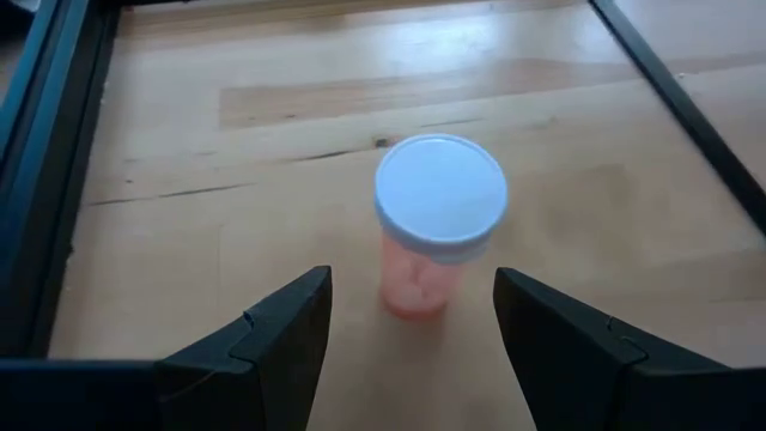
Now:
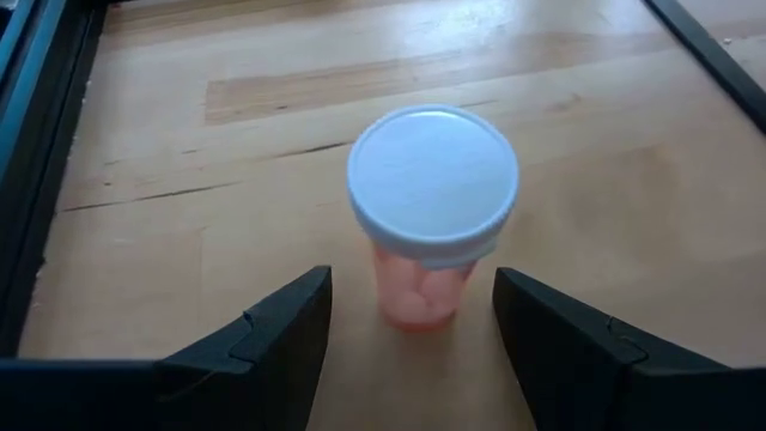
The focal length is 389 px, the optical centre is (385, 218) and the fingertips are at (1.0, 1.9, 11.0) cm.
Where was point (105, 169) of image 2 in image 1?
[125, 167]
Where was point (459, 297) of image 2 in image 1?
[450, 289]
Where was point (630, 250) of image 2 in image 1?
[595, 253]
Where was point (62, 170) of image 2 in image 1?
[85, 168]
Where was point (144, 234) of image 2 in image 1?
[165, 228]
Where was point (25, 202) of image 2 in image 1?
[56, 196]
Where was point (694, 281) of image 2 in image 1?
[646, 280]
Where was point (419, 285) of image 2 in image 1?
[417, 277]
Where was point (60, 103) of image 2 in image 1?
[82, 105]
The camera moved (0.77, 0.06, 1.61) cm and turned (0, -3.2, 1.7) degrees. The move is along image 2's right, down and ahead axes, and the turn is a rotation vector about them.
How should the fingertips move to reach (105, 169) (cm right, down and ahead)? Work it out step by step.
Match in image 1: (125, 167)
Lens distortion: small
Without the rotation = (125, 167) rotated by (0, 3.2, -1.7) degrees = (154, 176)
Shift in x = 154 - 105 = 49 px
Pixels from centre = 154 - 385 = -231 px
Depth = (focal length * move right - pixels from centre * move ahead) / shift = (389 * 0.77 - (-231) * 1.61) / 49 = (299.53 - (-371.91)) / 49 = 671.44 / 49 = 13.7 cm
Right of the camera ~ -10.0 cm
Down from the camera ~ -1.8 cm
From the fingertips = (right, down, depth) - fingertips = (-10.0, -1.8, 13.7) - (1.0, 1.9, 11.0) = (-11.0, -3.7, 2.7) cm
Is that point where the fingertips would close? no
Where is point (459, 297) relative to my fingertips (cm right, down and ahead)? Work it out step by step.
Match in image 1: (450, 289)
Lens distortion: small
Without the rotation = (450, 289) rotated by (0, 3.2, -1.7) degrees = (475, 287)
Shift in x = 475 - 459 = 16 px
Pixels from centre = 475 - 385 = 90 px
Depth = (focal length * move right - pixels from centre * move ahead) / shift = (389 * 0.77 - 90 * 1.61) / 16 = (299.53 - 144.9) / 16 = 154.63 / 16 = 9.7 cm
Right of the camera = (x - centre x) * depth / focal length = (459 - 385) * 9.7 / 389 = 1.8 cm
Down from the camera = (y - centre y) * depth / focal length = (297 - 218) * 9.7 / 389 = 2.0 cm
From the fingertips = (right, down, depth) - fingertips = (1.8, 2.0, 9.7) - (1.0, 1.9, 11.0) = (0.8, 0.1, -1.3) cm
Is that point where the fingertips would close? yes
